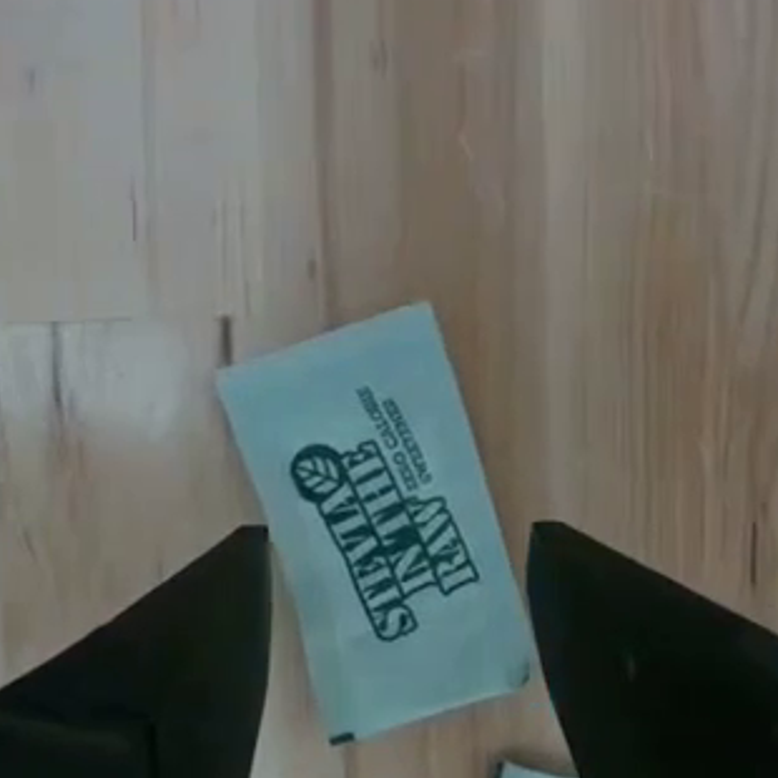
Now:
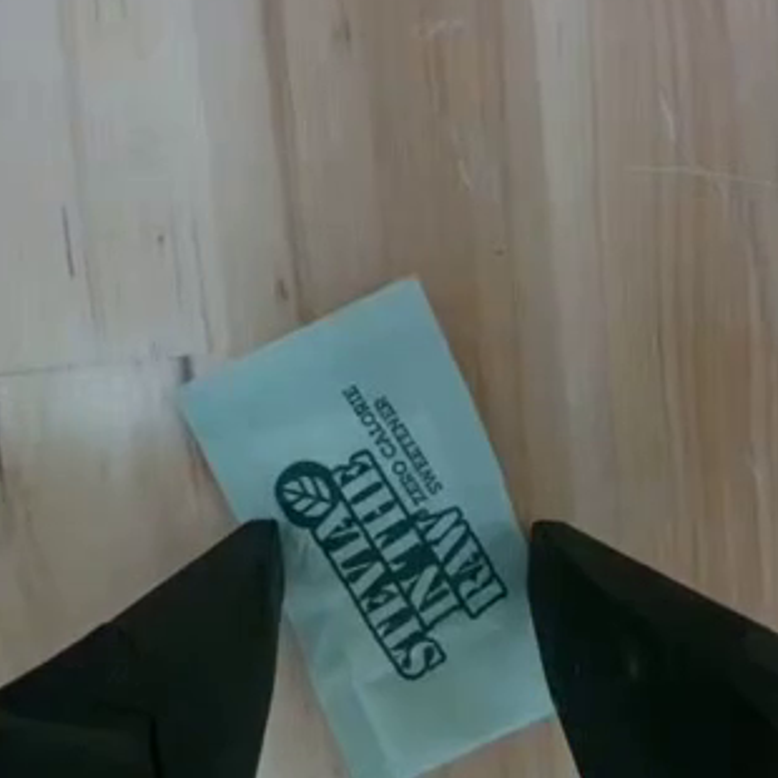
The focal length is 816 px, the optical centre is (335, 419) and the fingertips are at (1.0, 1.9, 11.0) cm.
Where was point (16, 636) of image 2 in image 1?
[61, 552]
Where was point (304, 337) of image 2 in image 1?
[328, 341]
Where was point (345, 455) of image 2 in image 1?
[354, 443]
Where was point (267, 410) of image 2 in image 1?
[292, 399]
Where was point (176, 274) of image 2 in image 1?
[223, 247]
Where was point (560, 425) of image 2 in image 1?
[541, 406]
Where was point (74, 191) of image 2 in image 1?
[142, 168]
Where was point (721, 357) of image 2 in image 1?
[680, 355]
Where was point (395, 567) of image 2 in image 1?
[386, 542]
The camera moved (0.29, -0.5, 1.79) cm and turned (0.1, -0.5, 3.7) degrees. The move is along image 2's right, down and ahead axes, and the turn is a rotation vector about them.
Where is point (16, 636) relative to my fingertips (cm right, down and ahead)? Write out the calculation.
In image 1: (61, 552)
Lens distortion: small
Without the rotation = (61, 552) rotated by (-0.1, 0.5, -3.7) degrees = (78, 570)
Parallax in y = 570 − 636 = -66 px
Pixels from centre = 570 − 419 = 151 px
Depth = (focal length × move down − pixels from centre × move ahead) ÷ parallax = (816 × (-0.5) − 151 × 1.79) ÷ (-66) = (-408 − 270.29) ÷ (-66) = -678.29 ÷ (-66) = 10.3 cm
Right of the camera = (x − centre x) × depth ÷ focal length = (16 − 335) × 10.3 ÷ 816 = -4.0 cm
Down from the camera = (y − centre y) × depth ÷ focal length = (636 − 419) × 10.3 ÷ 816 = 2.7 cm
Offset = (right, down, depth) − fingertips = (-4.0, 2.7, 10.3) − (1.0, 1.9, 11.0) = (-5.0, 0.8, -0.7) cm
Would the fingertips close on that exact spot? no
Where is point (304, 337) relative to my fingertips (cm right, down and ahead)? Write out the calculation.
In image 1: (328, 341)
Lens distortion: small
Without the rotation = (328, 341) rotated by (-0.1, 0.5, -3.7) degrees = (330, 343)
Parallax in x = 330 − 304 = 26 px
Pixels from centre = 330 − 335 = -5 px
Depth = (focal length × move right − pixels from centre × move ahead) ÷ parallax = (816 × 0.29 − (-5) × 1.79) ÷ 26 = (236.64 − (-8.95)) ÷ 26 = 245.59 ÷ 26 = 9.4 cm
Right of the camera = (x − centre x) × depth ÷ focal length = (304 − 335) × 9.4 ÷ 816 = -0.4 cm
Down from the camera = (y − centre y) × depth ÷ focal length = (337 − 419) × 9.4 ÷ 816 = -0.9 cm
Offset = (right, down, depth) − fingertips = (-0.4, -0.9, 9.4) − (1.0, 1.9, 11.0) = (-1.4, -2.8, -1.6) cm
Would the fingertips close on that exact spot? no
